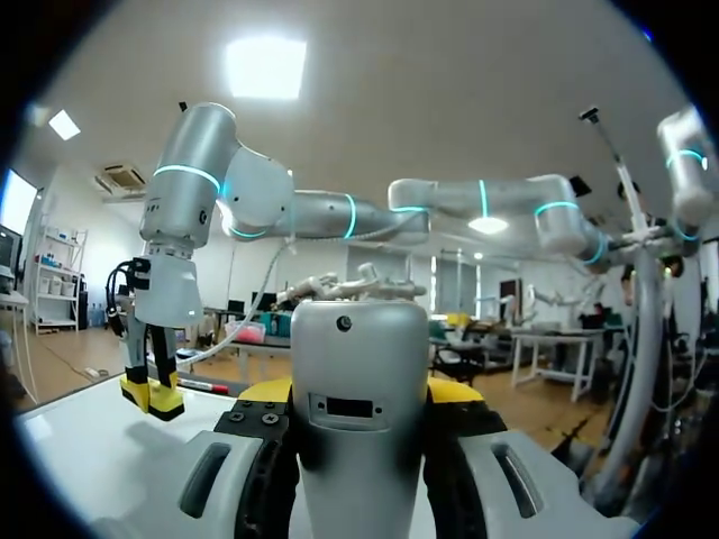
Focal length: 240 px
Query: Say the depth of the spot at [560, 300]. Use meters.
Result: I'd say 2.787m.
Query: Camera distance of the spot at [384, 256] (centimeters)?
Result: Its depth is about 512.8cm.
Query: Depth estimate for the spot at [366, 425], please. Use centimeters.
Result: About 6.8cm.
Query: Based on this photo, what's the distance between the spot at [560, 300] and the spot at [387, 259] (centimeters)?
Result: My estimate is 355.0cm.
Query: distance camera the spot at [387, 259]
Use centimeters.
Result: Depth: 512.6cm.
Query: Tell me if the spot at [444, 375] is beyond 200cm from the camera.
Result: yes
